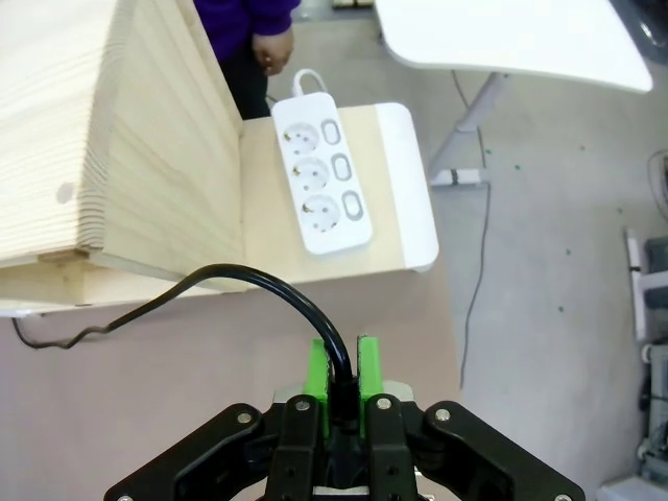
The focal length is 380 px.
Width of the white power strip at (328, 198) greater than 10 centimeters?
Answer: no
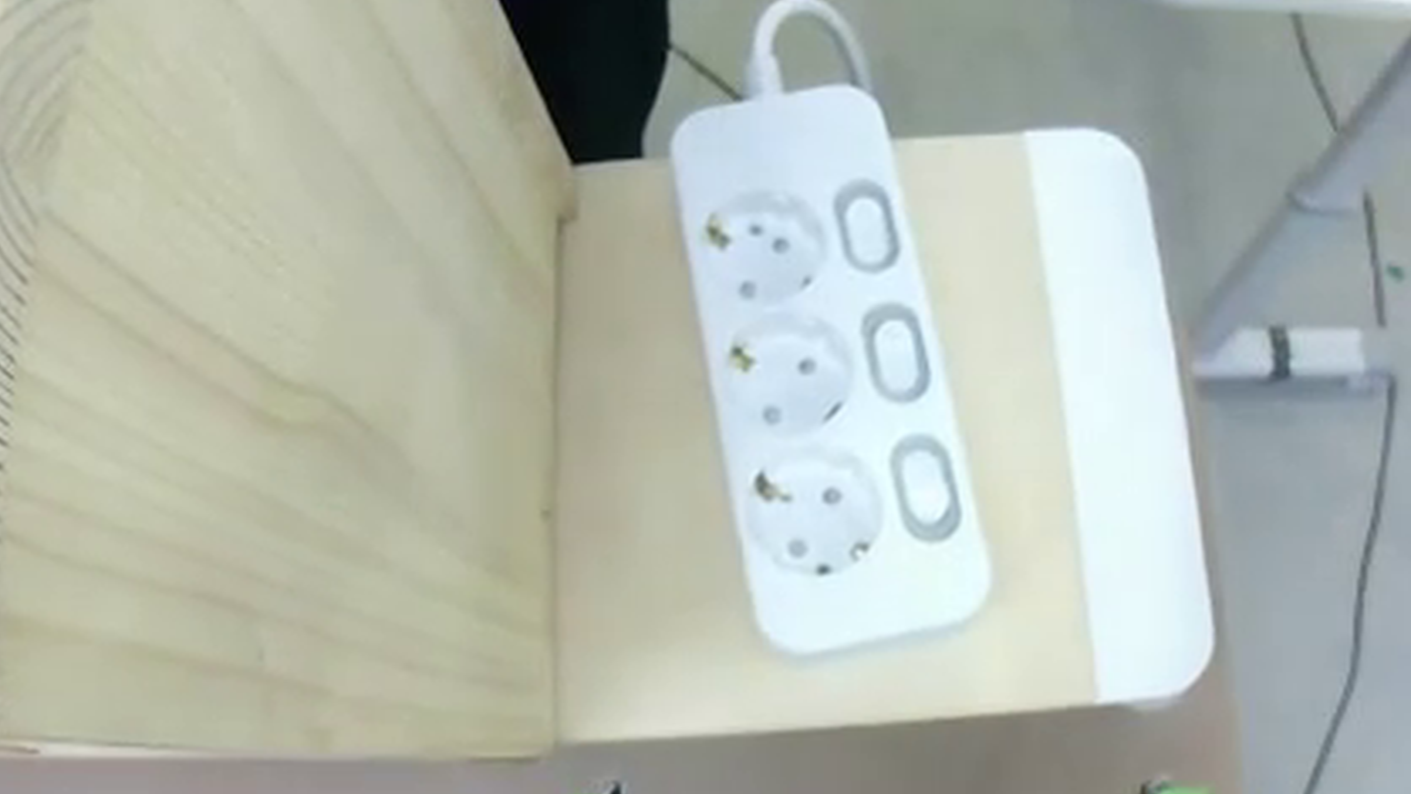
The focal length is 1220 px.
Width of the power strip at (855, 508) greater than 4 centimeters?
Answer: yes
